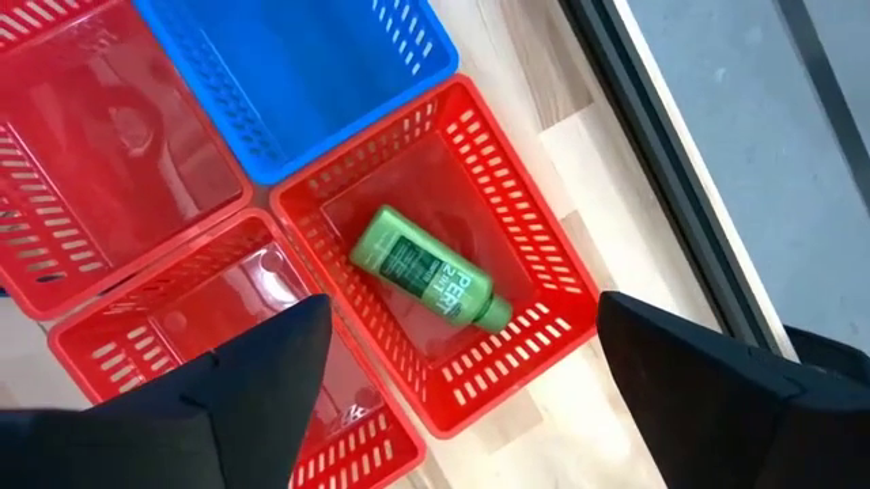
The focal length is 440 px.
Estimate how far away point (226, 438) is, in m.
0.062
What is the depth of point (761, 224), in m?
1.226
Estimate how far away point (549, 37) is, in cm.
27.5
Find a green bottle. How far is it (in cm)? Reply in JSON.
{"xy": [397, 251], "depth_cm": 24.2}
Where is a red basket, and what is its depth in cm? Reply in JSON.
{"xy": [432, 163], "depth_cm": 26.8}
